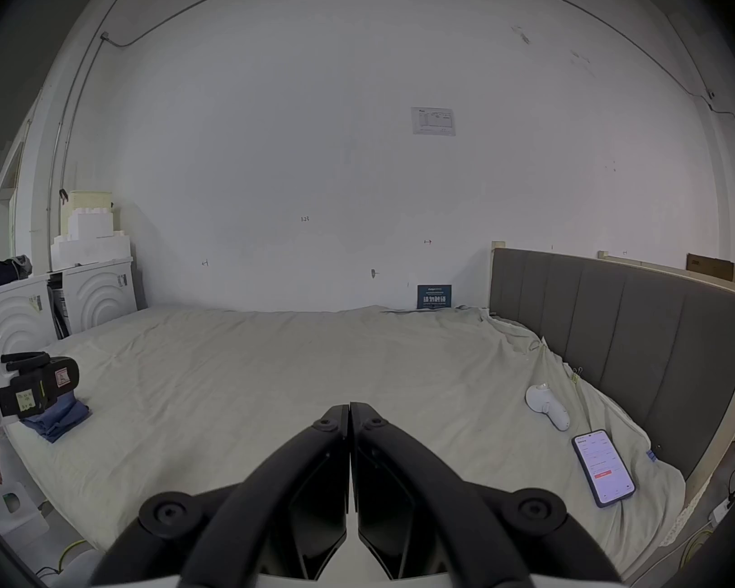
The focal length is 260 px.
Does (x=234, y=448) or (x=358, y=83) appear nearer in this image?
(x=234, y=448)

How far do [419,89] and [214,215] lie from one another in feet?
4.340

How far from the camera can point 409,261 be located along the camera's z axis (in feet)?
4.117

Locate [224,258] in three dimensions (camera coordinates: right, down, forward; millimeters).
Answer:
(-806, -199, 1295)

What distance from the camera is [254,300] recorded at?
1329mm

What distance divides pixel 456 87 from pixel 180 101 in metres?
1.741

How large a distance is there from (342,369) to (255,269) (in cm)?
89.8

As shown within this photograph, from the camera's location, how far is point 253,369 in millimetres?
638

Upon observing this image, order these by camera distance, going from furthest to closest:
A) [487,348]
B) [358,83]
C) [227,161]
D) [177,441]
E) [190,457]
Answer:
[227,161] > [358,83] > [487,348] > [177,441] > [190,457]

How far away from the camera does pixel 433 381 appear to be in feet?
1.893

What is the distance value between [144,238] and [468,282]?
206.7cm

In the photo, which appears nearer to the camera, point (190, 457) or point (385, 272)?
point (190, 457)

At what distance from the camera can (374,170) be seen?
1.174 metres

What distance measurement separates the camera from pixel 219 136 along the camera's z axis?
3.772 feet

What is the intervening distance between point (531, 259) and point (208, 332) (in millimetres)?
1247

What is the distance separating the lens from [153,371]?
0.559 m

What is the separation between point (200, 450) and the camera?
0.339 metres

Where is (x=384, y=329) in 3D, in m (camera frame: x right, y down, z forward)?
(0.062, 0.132, 0.940)

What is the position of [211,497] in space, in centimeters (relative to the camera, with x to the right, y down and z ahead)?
(-4.1, 5.6, 4.6)

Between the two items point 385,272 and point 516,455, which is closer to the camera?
point 516,455

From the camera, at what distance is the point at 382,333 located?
90.7 cm

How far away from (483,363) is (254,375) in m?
0.604

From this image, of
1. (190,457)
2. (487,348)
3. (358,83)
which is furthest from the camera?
(358,83)
